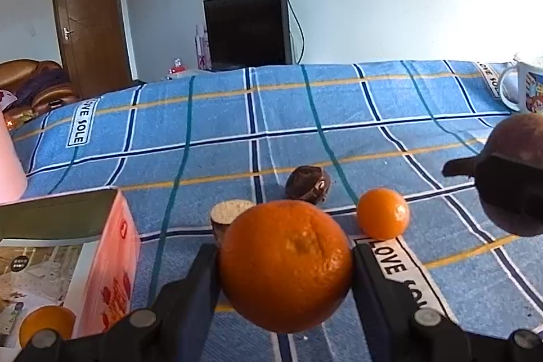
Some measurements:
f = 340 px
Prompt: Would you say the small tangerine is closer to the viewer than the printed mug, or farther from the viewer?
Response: Closer

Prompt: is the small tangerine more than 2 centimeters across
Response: Yes

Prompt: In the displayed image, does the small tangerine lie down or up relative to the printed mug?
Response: Down

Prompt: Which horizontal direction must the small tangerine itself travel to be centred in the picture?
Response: Left

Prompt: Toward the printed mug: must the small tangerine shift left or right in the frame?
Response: Right

